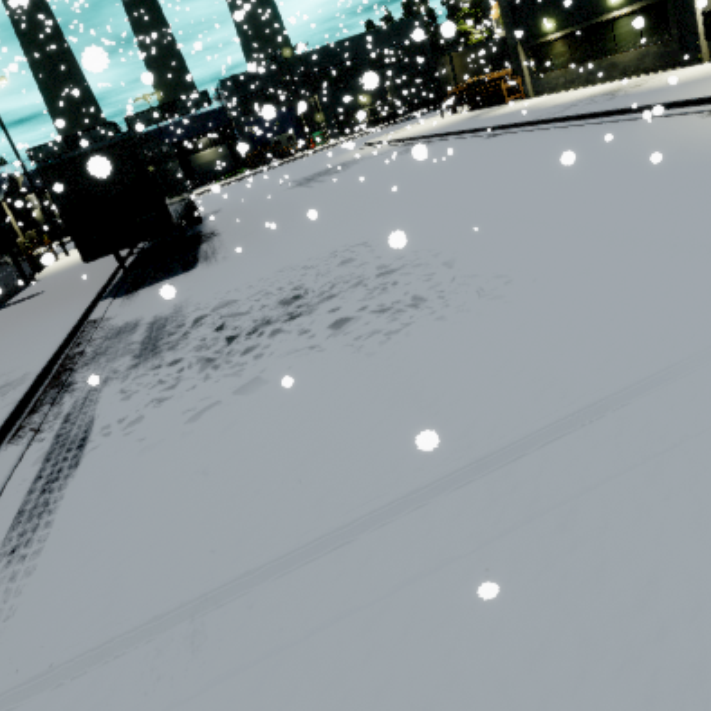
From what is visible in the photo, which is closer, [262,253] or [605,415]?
[605,415]

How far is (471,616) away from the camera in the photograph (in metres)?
3.23

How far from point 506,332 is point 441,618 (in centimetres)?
343

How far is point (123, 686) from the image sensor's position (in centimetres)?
362

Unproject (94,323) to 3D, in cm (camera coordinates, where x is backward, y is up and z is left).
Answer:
(-1334, 78, 605)

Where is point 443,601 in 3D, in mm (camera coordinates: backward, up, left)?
(-3370, -1342, -483)

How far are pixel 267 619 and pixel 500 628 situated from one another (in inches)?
55.3

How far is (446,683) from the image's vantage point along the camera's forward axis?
2.96m

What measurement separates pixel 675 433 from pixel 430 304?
4.03 metres

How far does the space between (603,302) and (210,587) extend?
14.9 ft

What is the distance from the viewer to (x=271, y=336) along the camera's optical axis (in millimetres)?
8509

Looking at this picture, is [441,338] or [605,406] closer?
[605,406]

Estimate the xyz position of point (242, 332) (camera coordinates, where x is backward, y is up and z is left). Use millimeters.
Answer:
(-9188, 396, 1798)

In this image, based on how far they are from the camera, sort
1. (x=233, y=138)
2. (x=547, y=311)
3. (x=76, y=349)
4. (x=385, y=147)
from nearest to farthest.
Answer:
1. (x=547, y=311)
2. (x=76, y=349)
3. (x=385, y=147)
4. (x=233, y=138)

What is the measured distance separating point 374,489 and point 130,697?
1952 mm

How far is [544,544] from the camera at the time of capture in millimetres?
3478

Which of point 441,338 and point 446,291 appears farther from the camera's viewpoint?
point 446,291

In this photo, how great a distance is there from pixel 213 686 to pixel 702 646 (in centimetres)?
246

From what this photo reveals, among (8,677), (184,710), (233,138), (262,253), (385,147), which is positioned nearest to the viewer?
(184,710)

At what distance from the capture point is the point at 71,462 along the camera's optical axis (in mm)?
6808

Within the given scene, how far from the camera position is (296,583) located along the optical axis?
3.87 m

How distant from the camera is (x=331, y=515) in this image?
172 inches

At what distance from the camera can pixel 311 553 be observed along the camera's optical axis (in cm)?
408
